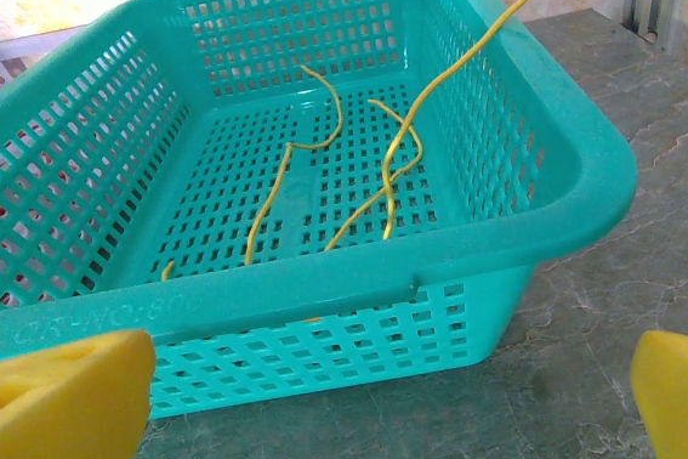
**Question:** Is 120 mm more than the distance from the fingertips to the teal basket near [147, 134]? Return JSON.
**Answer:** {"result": false}

